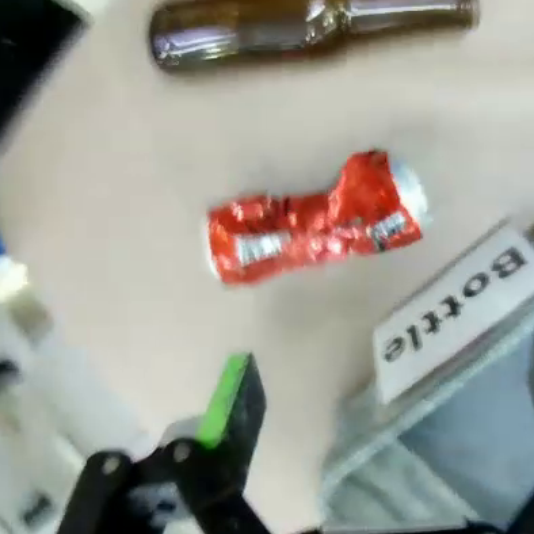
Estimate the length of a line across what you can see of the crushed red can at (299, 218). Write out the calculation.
Actual span ≈ 12.2 cm
Opposite edges: (209, 240), (423, 189)
Span in pixels = √((423 − 209)² + (240 − 189)²) = 220 px
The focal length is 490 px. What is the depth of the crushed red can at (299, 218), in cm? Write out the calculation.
Depth = focal length × actual span ÷ span in pixels = 490 × 12.2 ÷ 220 = 27.2 cm
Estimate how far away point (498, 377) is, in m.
0.292
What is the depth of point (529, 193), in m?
0.281
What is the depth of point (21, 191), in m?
0.376
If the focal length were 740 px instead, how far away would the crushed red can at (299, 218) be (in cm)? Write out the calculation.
Depth = focal length × actual span ÷ span in pixels = 740 × 12.2 ÷ 220 = 41.0 cm
